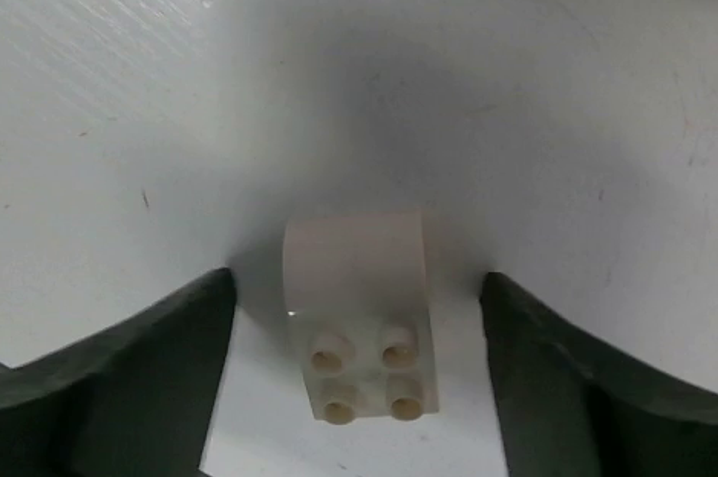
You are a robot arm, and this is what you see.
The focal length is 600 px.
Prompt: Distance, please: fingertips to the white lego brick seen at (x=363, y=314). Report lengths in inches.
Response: About 0.7 inches.

